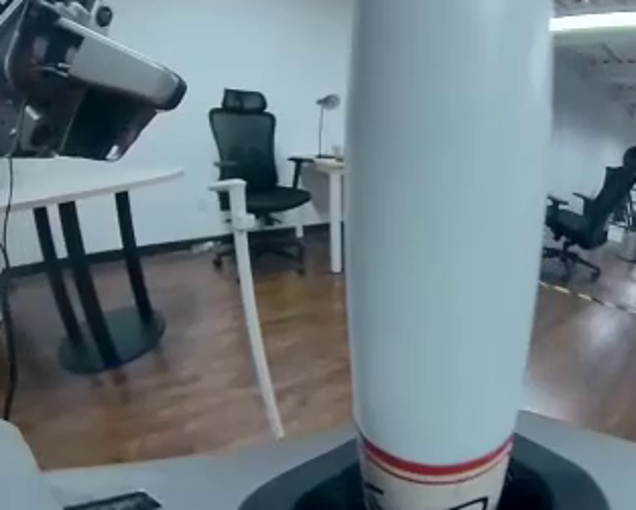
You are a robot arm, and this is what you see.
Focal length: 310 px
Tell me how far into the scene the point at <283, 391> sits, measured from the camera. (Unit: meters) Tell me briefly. Depth: 1.33 m.
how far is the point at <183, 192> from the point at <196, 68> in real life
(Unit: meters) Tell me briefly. I get 1.08 m.
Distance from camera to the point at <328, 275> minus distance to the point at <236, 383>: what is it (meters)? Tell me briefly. About 1.07 m further away.
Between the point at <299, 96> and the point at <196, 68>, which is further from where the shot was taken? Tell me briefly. The point at <299, 96> lies farther out.
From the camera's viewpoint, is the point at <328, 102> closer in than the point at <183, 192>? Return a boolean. True
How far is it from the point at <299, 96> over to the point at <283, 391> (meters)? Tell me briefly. Just about 2.63 m.
